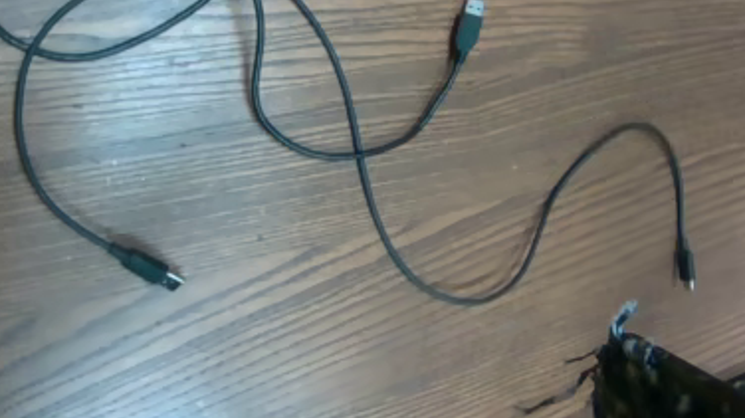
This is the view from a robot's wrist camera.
Input: How far must I translate sideways so my jaws align with the silvery-tipped plug located at [165, 274]?
(A) 0.08 meters to the left
(B) 0.08 meters to the right
Output: (A)
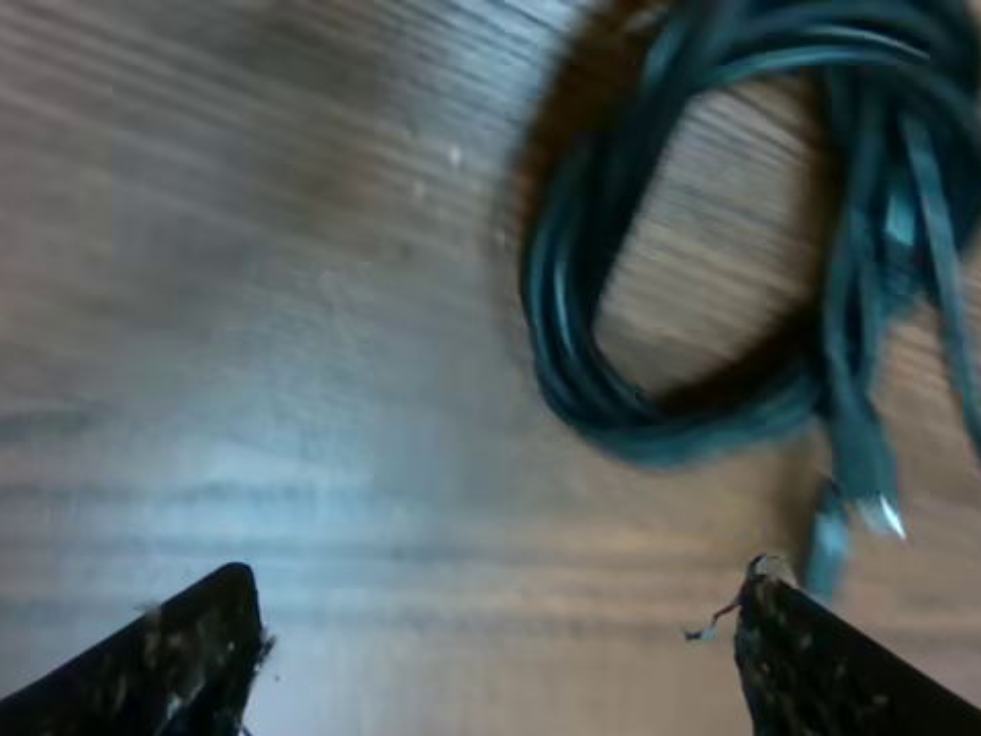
Input: How far must I translate sideways so my jaws align with the coil located at [751, 225]?
(A) 0.06 meters to the left
(B) 0.06 meters to the right
Output: (B)
